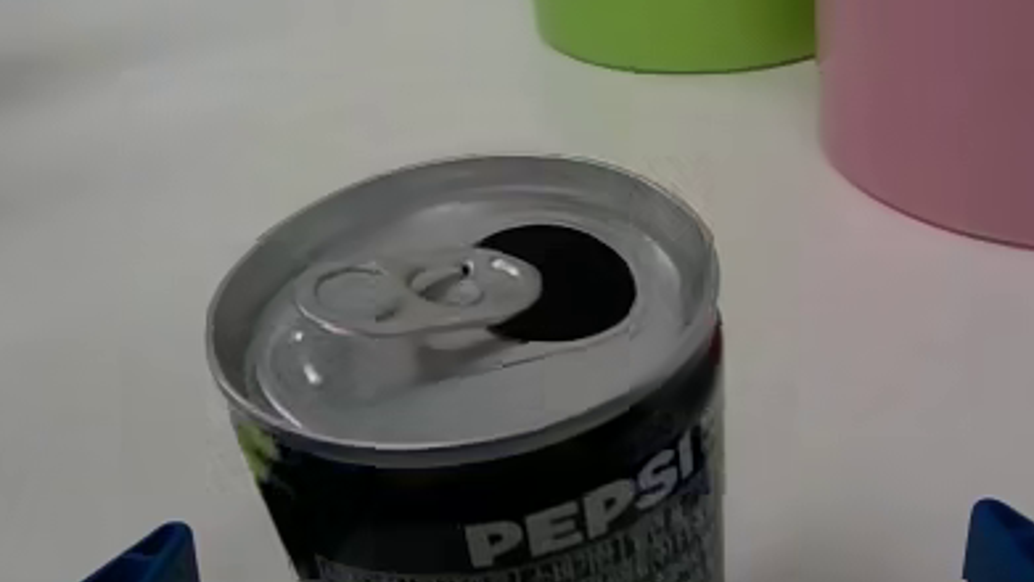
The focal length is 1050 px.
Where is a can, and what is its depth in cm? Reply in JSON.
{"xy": [495, 461], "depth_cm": 8.9}
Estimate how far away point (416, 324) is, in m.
0.104
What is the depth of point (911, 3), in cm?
27.1
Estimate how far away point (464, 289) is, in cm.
10.9
